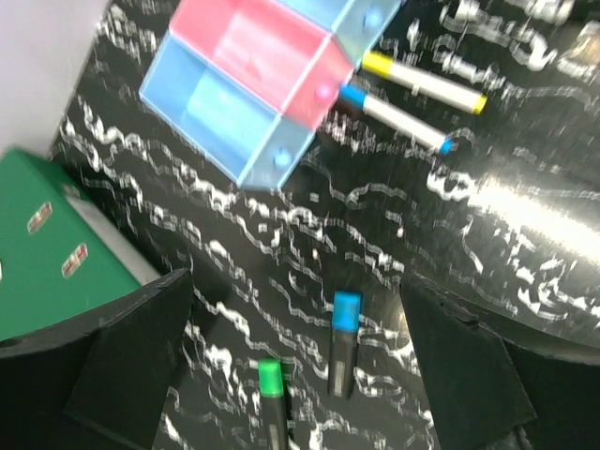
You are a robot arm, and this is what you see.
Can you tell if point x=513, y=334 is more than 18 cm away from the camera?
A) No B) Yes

A) No

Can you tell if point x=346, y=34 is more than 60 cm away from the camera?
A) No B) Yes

A) No

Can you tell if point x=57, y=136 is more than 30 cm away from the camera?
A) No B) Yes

B) Yes

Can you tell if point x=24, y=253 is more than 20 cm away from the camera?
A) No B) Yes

B) Yes

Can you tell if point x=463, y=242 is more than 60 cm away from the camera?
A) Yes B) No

B) No

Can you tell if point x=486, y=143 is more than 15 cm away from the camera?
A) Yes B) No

A) Yes

